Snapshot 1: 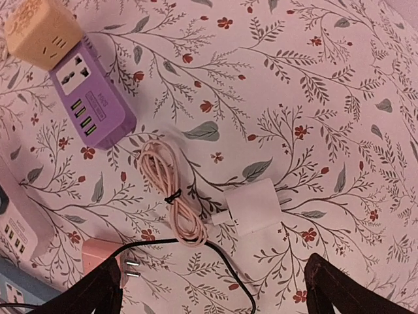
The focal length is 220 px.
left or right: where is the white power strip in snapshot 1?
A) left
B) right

A

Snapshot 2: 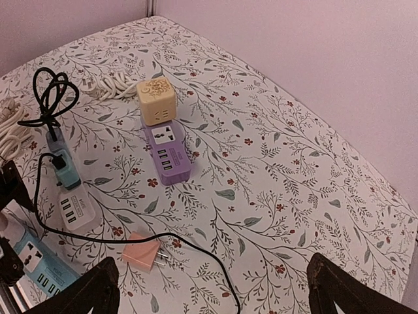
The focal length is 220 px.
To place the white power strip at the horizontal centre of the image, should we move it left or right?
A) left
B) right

B

